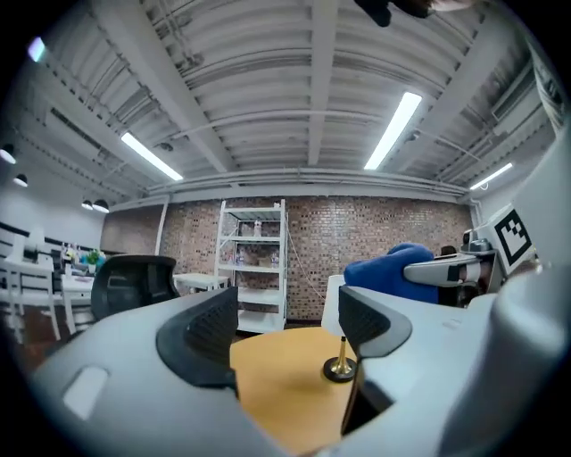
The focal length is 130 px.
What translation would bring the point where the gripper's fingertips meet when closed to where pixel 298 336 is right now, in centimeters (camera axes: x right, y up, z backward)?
(5.2, -56.2, -50.5)

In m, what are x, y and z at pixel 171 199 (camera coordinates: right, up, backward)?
(-2.950, 0.636, -2.784)

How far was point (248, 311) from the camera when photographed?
6.781ft

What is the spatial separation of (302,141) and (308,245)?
1.753m

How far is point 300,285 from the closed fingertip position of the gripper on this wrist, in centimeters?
229.0

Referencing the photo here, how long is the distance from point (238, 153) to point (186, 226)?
195.9 centimetres

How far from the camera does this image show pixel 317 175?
2251mm

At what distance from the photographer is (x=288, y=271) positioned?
2.243 m

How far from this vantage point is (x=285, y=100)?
129.1cm

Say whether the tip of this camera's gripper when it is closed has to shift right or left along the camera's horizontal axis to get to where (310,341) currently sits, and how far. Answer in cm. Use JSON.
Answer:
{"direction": "right", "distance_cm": 11.3}

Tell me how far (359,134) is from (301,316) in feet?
10.141

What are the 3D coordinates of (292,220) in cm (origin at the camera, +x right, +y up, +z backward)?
(8.7, 6.5, -246.8)

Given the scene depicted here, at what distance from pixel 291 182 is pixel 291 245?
1.268m

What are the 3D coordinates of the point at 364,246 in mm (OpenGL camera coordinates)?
(1417, -413, -2267)

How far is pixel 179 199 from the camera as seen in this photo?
276.1cm

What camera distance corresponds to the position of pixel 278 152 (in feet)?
7.245

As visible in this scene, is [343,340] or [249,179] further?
[249,179]

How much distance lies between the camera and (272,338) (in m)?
0.584

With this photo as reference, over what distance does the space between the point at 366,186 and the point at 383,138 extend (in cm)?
156.0

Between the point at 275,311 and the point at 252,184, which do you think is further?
the point at 252,184

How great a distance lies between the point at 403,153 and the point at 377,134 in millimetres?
672

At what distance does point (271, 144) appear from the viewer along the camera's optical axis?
2011 mm

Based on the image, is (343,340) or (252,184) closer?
(343,340)

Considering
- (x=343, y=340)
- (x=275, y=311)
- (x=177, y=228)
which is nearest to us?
(x=343, y=340)

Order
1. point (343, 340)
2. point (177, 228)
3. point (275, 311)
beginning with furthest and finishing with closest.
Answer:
1. point (177, 228)
2. point (275, 311)
3. point (343, 340)

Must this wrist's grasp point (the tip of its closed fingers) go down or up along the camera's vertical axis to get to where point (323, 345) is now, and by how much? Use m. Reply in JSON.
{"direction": "down", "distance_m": 0.541}

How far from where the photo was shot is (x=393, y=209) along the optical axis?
2.418m
